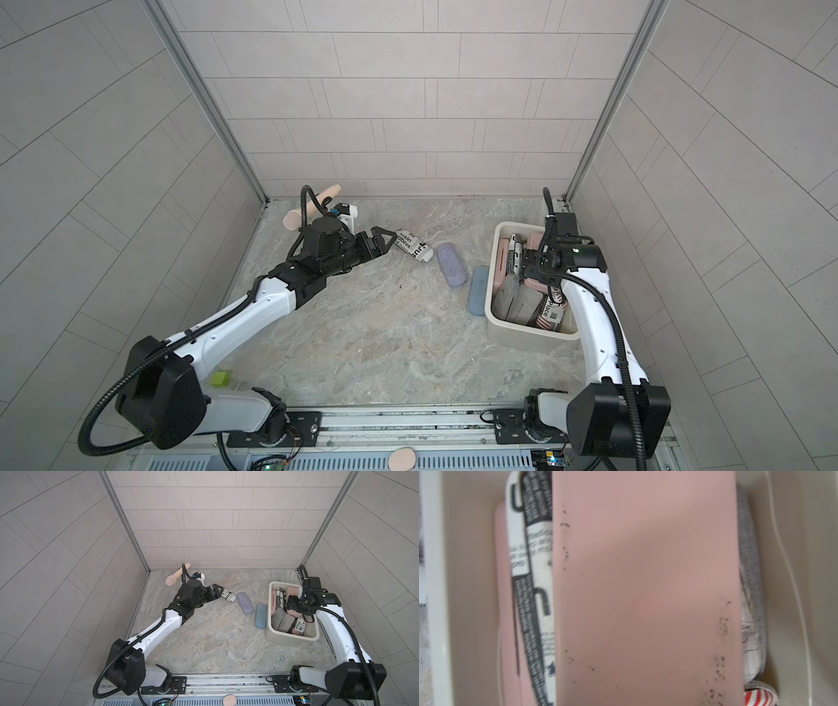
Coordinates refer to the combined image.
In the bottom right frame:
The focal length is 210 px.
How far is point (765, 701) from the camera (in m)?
0.153
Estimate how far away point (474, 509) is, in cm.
13.3
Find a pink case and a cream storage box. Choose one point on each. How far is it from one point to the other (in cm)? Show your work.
Pink case: at (645, 580), depth ~ 8.4 cm
Cream storage box: at (437, 626), depth ~ 11.6 cm
Offset across the image ~ 11.8 cm
Depth offset = 11.6 - 8.4 = 3.2 cm
Straight-line distance = sqrt(offset across the image**2 + depth offset**2) = sqrt(11.8**2 + 3.2**2) = 12.2 cm
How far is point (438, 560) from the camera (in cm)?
11.6
